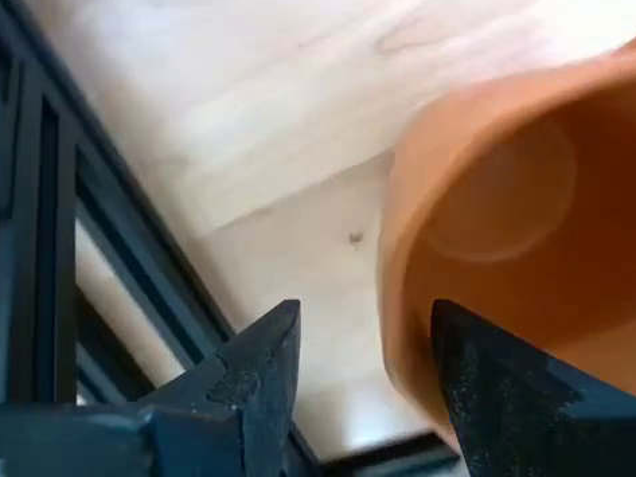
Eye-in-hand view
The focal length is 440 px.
Measured along the approach axis, the fingertips are short of the orange mug at pixel column 576, row 235 by 5.8 cm.
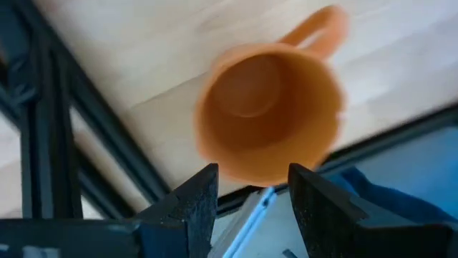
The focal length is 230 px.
Measured along the approach axis, the fingertips are short of the upright orange mug at pixel column 268, row 111 by 13.2 cm.
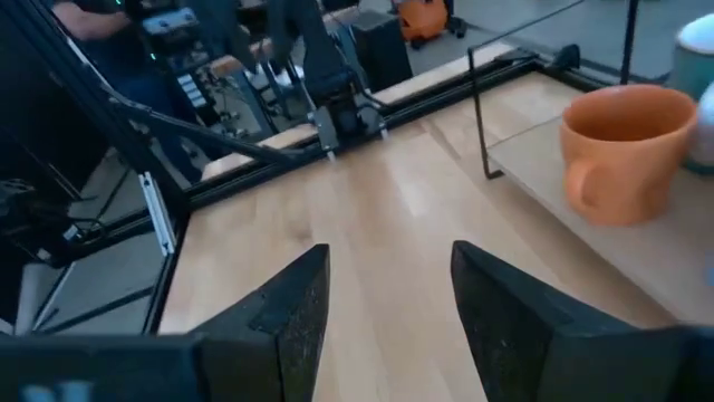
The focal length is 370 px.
Measured along the approach axis, the fingertips are short of the orange mug by 16.0 cm.
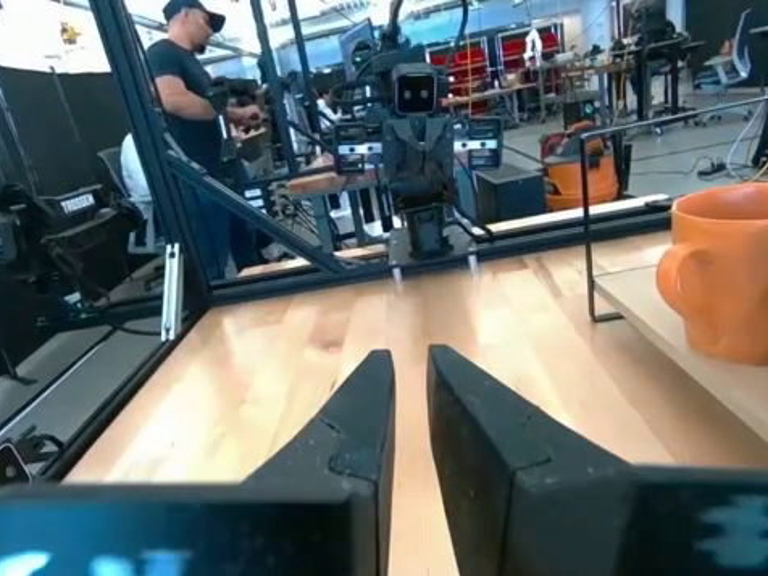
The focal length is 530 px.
Measured along the approach axis, the fingertips are short of the orange mug at pixel column 759, row 265 by 18.4 cm.
